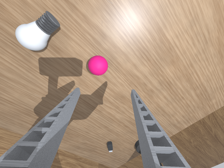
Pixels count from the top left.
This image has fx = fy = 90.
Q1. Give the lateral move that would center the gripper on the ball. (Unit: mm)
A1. left: 20

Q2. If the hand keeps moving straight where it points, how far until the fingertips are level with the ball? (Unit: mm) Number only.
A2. 65

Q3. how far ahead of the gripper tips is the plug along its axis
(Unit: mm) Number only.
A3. 44

